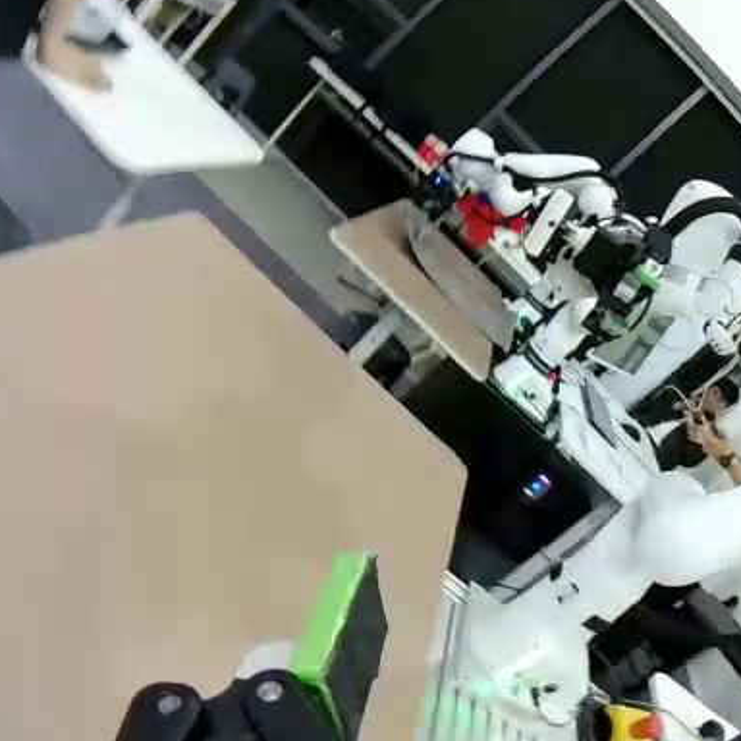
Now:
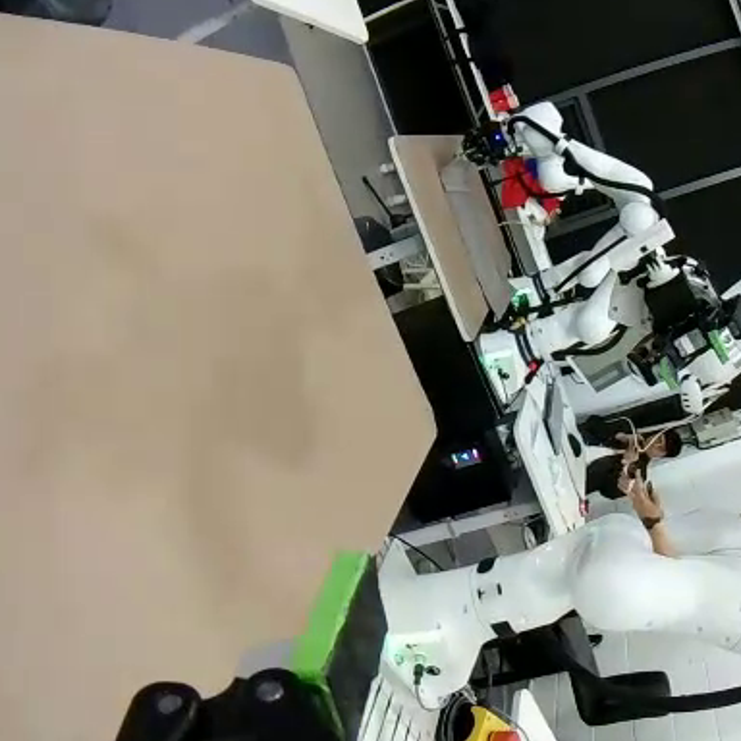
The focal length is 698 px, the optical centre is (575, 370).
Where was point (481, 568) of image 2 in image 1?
[553, 575]
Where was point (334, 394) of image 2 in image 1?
[345, 475]
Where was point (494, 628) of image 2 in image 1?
[588, 626]
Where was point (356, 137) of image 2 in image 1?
[317, 244]
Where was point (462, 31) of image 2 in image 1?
[365, 107]
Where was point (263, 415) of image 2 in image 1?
[278, 518]
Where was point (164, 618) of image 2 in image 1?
hidden
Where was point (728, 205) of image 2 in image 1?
[680, 150]
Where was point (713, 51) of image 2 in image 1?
[600, 17]
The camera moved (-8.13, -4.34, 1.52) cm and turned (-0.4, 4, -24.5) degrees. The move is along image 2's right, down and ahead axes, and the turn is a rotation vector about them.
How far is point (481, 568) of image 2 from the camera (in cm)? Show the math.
In image 1: (553, 575)
Lens distortion: small
With the camera's turn undone = (553, 575) rotated by (0.4, -4, 24.5) degrees = (423, 534)
Shift in x = 423 - 481 = -58 px
Pixels from centre = 423 - 575 = -152 px
Depth = (focal length * move right - pixels from centre * move ahead) / shift = (698 * (-8.13) - (-152) * 1.52) / (-58) = (-5674.74 - (-231.04)) / (-58) = -5443.7 / (-58) = 93.9 cm
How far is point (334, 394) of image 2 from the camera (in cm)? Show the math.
In image 1: (345, 475)
Lens distortion: too large to triangulate
Depth ≈ 75.7 cm
